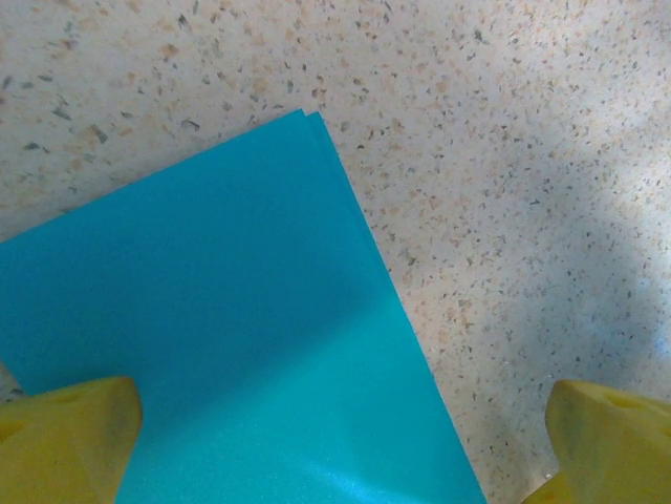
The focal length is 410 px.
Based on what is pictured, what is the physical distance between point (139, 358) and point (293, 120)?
7.8 centimetres

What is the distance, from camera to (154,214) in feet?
0.345

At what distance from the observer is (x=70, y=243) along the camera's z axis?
3.83 inches

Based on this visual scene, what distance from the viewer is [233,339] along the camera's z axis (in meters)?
0.116

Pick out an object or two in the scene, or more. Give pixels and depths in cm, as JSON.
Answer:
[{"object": "blue paper", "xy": [210, 347], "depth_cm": 11.3}, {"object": "speckled bench", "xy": [503, 158], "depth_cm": 15.8}]

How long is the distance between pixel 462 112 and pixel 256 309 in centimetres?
10.1

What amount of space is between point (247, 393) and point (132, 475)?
35mm

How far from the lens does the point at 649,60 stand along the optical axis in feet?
0.645

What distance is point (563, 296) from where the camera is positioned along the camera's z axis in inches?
6.98

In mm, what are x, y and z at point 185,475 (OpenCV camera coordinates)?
(-42, 62, 112)

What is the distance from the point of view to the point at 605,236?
7.42 inches

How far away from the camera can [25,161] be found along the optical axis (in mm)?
94

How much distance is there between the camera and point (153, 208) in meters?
0.105

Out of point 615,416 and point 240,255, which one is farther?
point 240,255

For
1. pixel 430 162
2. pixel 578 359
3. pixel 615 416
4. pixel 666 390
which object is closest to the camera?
pixel 615 416

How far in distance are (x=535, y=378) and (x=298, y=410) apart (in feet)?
0.350

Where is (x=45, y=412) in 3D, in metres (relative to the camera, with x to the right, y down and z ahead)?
(-0.053, 0.029, 0.074)

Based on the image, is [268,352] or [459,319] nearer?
[268,352]
